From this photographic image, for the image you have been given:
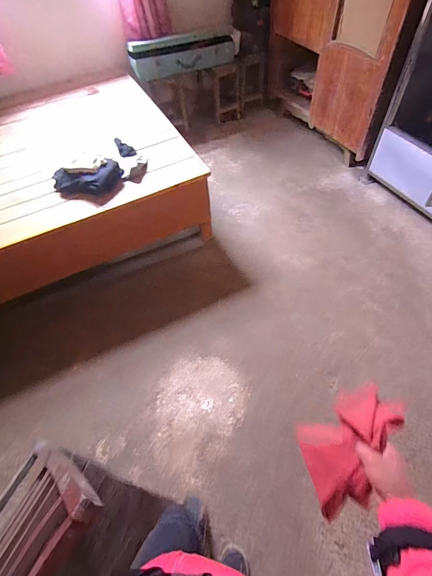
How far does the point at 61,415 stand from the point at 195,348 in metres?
0.65

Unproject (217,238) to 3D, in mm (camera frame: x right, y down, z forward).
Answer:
(11, -306, 1800)

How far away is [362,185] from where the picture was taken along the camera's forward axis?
2009 millimetres

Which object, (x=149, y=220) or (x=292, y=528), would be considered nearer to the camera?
(x=292, y=528)

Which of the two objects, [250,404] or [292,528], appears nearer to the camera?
[292,528]

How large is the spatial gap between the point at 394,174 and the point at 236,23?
1.56 metres

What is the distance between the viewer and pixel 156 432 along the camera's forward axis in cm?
121.3

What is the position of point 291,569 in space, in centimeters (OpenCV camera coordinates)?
(24.4, 91.7, 95.6)

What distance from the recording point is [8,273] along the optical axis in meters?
1.39

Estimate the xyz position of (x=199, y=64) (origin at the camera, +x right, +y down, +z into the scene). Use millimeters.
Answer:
(-120, -1608, 2115)

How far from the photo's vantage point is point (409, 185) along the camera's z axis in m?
1.78

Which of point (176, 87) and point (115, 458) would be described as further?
point (176, 87)

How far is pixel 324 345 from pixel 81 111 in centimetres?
200.6

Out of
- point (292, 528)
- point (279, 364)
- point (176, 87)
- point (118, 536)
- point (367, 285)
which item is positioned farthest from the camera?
point (176, 87)

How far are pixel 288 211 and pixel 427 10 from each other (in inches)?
41.55

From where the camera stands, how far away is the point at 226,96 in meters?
2.42

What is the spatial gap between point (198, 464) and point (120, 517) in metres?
0.46

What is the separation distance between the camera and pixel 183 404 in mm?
1274

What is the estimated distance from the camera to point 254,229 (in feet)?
6.08

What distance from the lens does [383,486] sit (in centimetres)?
41.6

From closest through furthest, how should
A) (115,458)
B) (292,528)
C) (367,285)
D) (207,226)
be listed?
(292,528) < (115,458) < (367,285) < (207,226)

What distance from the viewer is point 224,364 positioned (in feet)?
4.50

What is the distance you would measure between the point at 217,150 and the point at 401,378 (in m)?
2.06
